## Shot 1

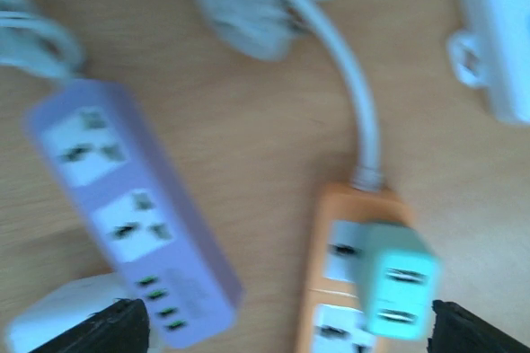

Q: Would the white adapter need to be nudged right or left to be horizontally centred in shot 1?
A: right
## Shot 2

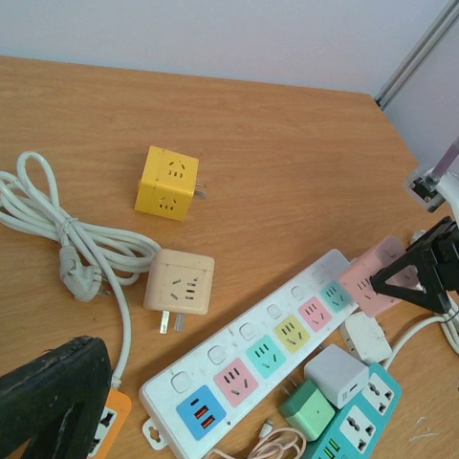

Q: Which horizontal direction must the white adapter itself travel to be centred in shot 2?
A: left
